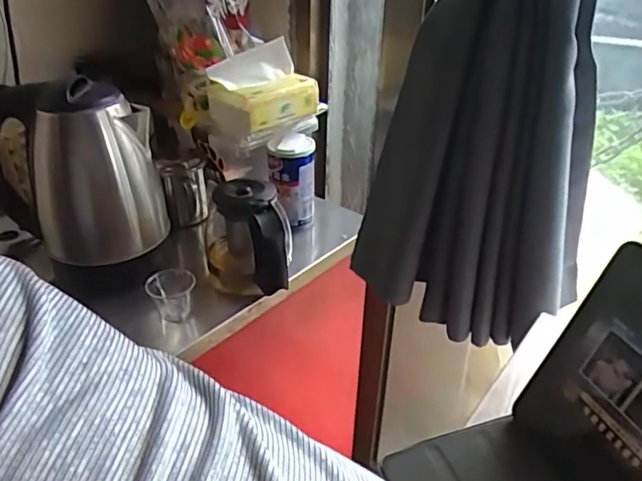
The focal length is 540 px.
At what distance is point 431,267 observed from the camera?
67.2 centimetres

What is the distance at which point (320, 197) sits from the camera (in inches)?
34.62

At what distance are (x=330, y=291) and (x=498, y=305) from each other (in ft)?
0.767

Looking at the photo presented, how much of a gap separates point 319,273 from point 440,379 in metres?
0.345

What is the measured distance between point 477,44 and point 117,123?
37.7cm

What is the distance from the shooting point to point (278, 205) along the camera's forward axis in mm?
640

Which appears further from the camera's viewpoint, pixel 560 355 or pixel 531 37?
pixel 531 37

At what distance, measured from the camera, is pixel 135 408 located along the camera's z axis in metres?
0.129

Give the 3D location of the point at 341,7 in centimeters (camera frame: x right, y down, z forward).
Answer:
(3.3, -37.9, 87.9)

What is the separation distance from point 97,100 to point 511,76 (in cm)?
42.0

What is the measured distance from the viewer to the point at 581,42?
50.1 cm

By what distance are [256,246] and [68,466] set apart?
1.628 feet

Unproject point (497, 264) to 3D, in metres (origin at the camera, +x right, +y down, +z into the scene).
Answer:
(0.198, 0.027, 0.616)

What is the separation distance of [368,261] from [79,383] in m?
0.554

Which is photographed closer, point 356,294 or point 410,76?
point 410,76

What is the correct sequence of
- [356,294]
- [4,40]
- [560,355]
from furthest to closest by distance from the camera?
[356,294], [4,40], [560,355]

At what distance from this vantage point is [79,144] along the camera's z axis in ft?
1.880

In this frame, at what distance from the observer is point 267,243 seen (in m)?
0.586

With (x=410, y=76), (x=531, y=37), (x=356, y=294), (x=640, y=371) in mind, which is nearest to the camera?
(x=640, y=371)

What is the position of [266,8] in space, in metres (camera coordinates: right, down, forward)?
(-0.084, -0.353, 0.819)

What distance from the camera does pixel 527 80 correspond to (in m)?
0.515

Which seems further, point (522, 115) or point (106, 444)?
point (522, 115)

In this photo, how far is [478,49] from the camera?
516 millimetres
